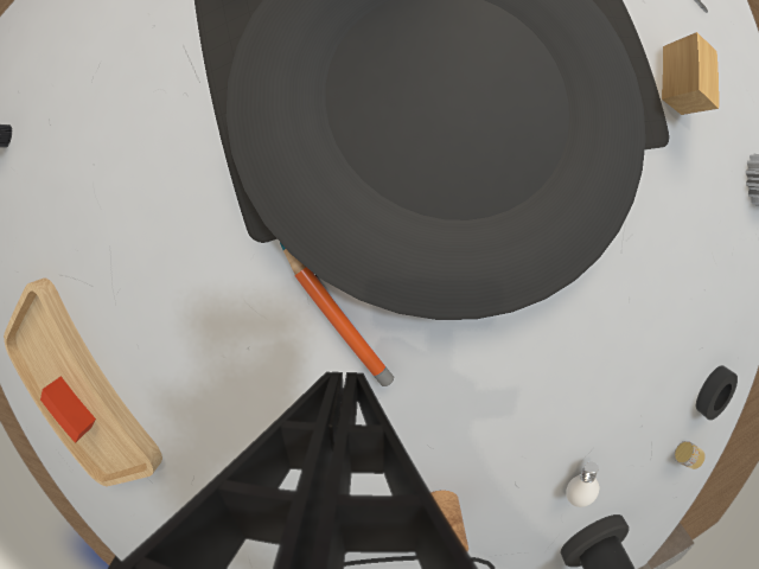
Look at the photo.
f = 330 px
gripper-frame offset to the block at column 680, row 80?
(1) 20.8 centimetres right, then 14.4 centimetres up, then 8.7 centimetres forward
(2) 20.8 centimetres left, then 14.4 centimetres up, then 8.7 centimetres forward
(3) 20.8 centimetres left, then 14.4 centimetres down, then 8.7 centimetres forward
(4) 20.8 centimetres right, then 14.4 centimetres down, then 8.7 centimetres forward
(1)

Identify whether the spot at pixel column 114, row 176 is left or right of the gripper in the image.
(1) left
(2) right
(1)

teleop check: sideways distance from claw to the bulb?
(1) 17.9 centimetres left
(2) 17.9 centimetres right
(2)

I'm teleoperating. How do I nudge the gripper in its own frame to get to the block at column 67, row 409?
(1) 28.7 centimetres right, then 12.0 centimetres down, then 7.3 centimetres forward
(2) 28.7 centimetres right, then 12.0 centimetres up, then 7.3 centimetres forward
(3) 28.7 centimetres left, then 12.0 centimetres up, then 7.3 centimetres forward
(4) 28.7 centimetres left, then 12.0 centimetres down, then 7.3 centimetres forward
(4)

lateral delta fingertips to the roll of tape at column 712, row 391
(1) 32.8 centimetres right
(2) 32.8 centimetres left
(1)

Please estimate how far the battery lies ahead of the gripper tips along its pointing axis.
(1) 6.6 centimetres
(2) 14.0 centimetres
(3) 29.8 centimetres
(1)

